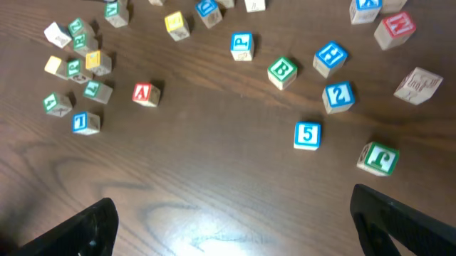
What translation of the gripper, in its own frame, lands the fingertips on the small cube seen at (396,28)? No need to be exact.
Answer:
0.21 m to the right, then 0.06 m up, then 0.25 m forward.
What distance lies between the blue-edged cube seen at (308,130) and the tips of the gripper? No need to be exact.
Answer:
0.22 m.
does the gripper need to shift right to line up with the block seen at (418,86)
(Y/N)
Answer:
Y.
How much does the wrist need to advance for the fingertips to be even with the block seen at (418,86)? No need to be exact.
Answer:
0.19 m.
